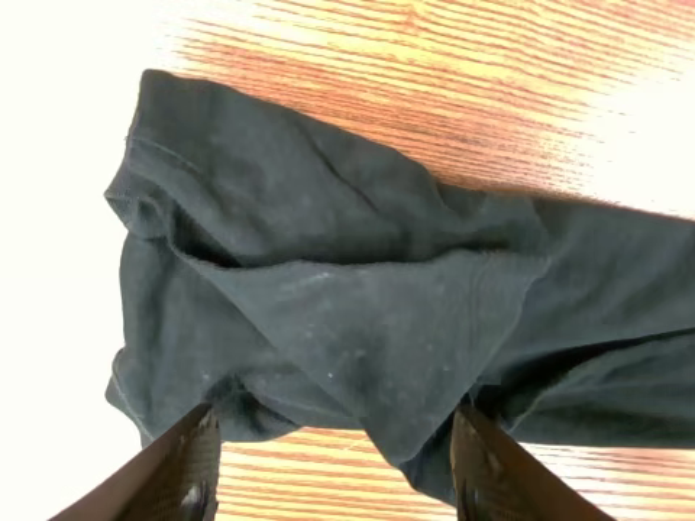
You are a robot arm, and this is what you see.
forward reach from the fingertips to the cloth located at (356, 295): 8.7 cm.
the cloth sideways distance from gripper: Right: 0.8 cm.
